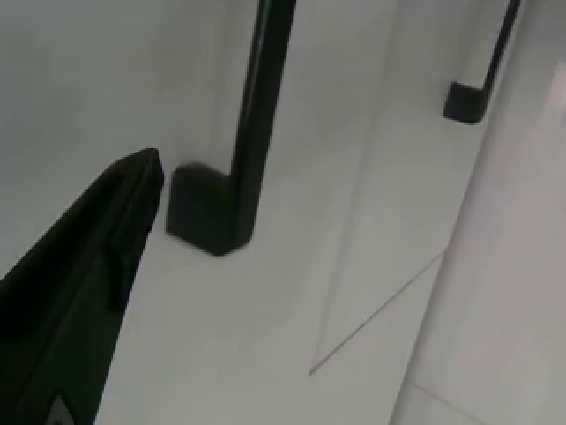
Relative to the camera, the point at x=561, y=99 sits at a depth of 474 millimetres.
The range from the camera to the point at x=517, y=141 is 503 millimetres.
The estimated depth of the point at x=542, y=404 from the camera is 565 millimetres.
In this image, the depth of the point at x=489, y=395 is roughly 595 millimetres.
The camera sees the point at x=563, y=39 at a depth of 460 millimetres.
